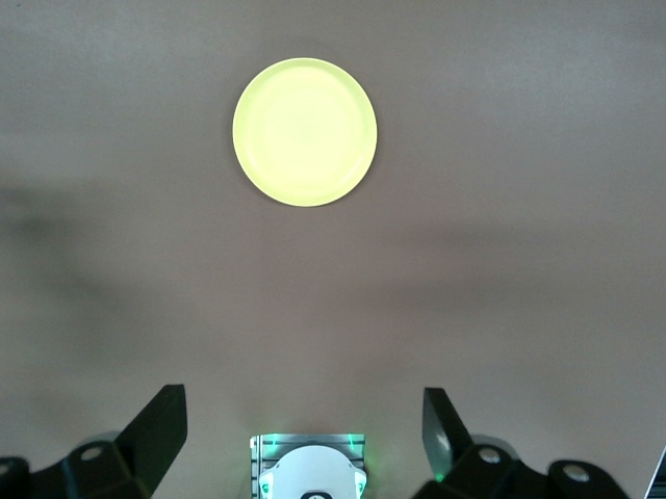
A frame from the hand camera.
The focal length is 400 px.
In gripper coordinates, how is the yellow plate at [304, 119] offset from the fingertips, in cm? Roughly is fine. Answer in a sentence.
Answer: I'd say 3 cm left, 19 cm up and 38 cm forward.
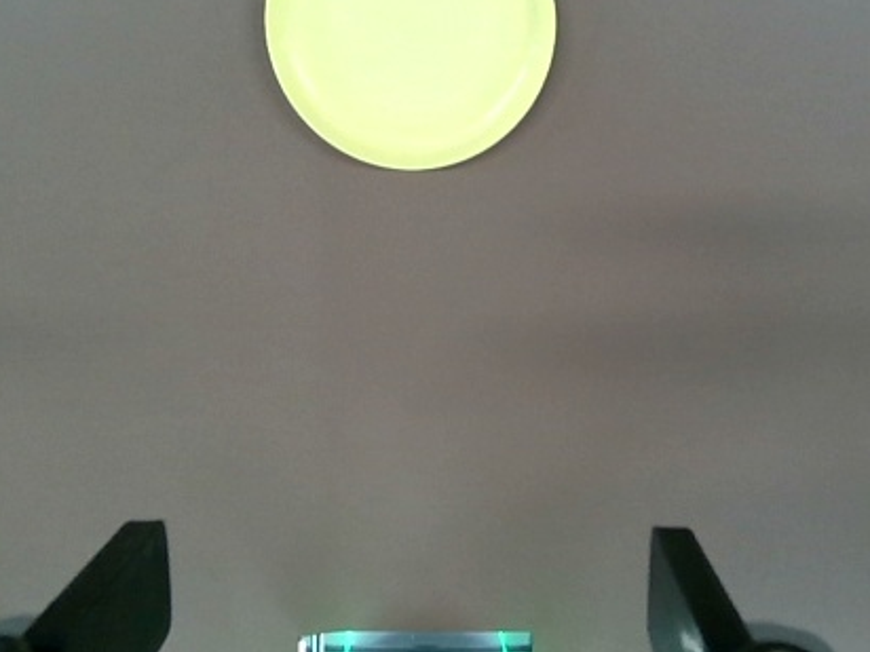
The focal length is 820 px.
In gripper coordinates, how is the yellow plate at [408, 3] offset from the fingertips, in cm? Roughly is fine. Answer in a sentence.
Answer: I'd say 3 cm left, 18 cm up and 39 cm forward.
